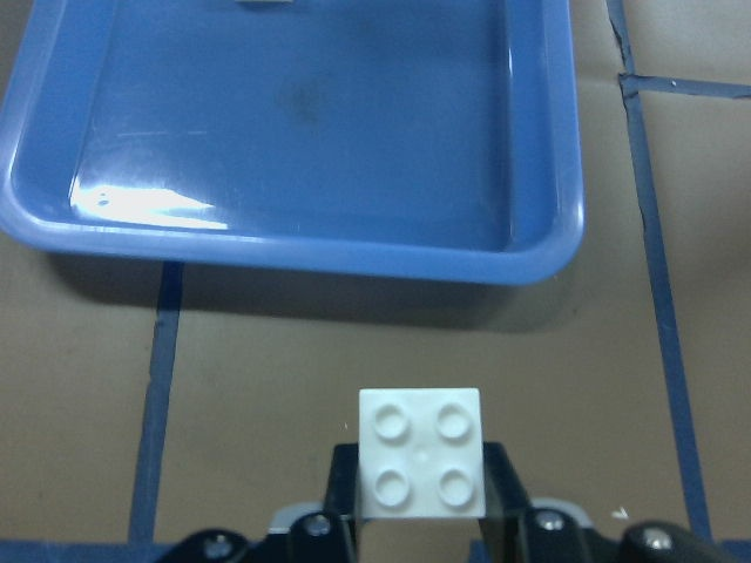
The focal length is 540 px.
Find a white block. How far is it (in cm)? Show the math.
Position in the image: (420, 434)
Edges: (420, 390), (422, 516)
Size in the image = sqrt((422 - 420)^2 + (516 - 390)^2) = 126 px
Actual size: about 3.0 cm
Distance from the camera = focal length * actual size / size in the image = 540 * 3.0 / 126 = 12.9 cm
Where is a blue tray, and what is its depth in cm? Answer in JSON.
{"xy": [379, 137], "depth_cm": 28.6}
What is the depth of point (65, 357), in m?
0.239
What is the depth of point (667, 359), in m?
0.260
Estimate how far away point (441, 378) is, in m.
0.249
